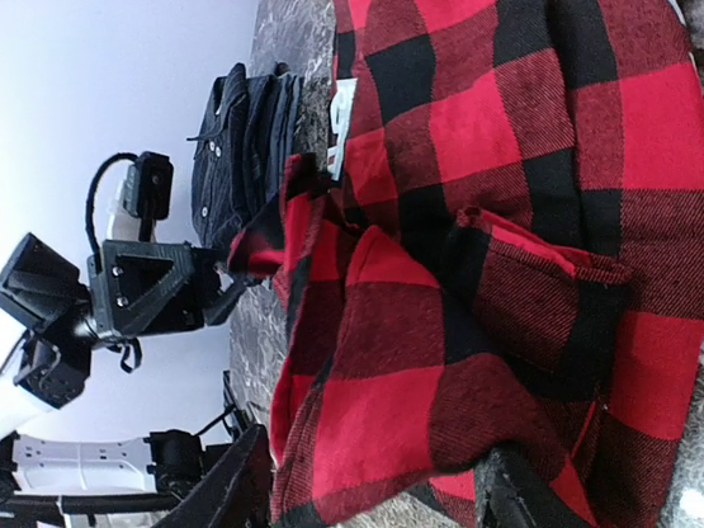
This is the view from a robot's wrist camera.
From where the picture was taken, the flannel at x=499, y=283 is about 15 centimeters away.
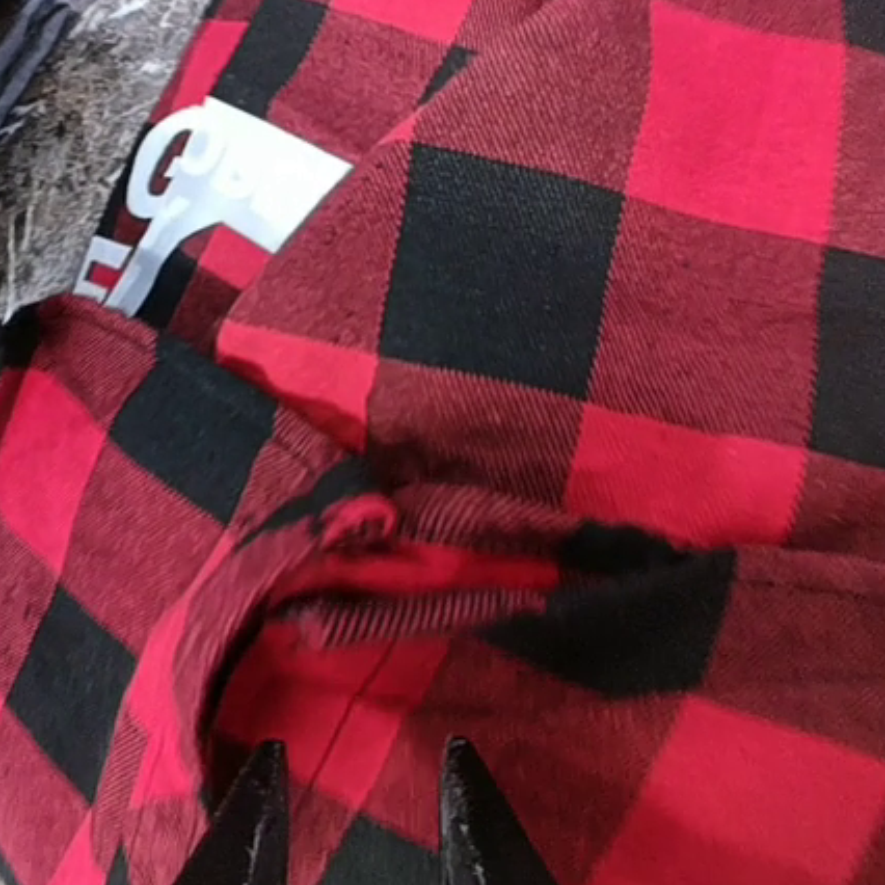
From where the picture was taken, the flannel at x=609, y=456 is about 11 centimeters away.
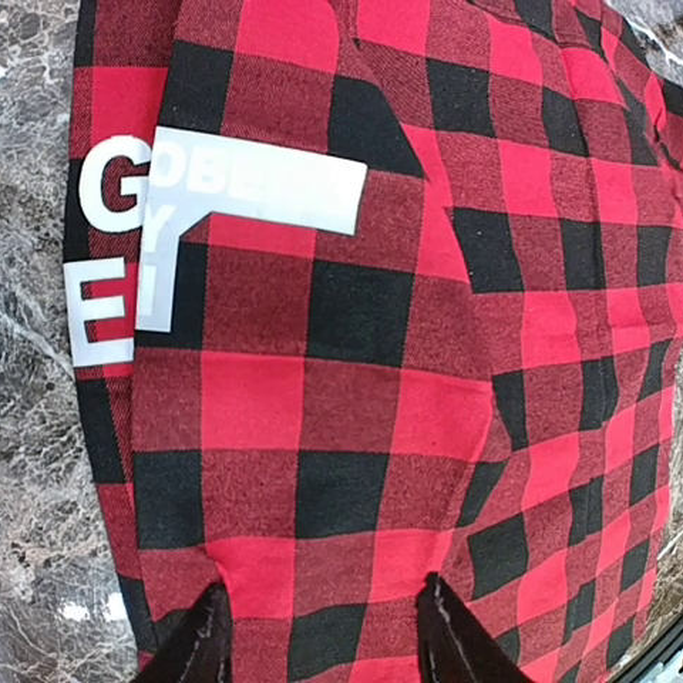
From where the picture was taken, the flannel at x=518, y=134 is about 23 centimeters away.
